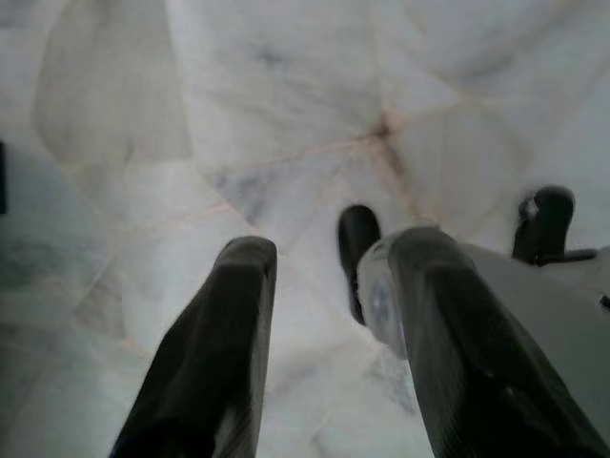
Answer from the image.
3D distance between pixel (516, 189) and pixel (336, 67) (cm):
35.1
distance from pixel (102, 322) to pixel (30, 127) (cm):
35.2
true distance pixel (109, 122) to pixel (355, 87) (cm):
41.1
camera range to pixel (102, 322) (cm):
68.1
pixel (355, 87) z-depth (cm):
62.5
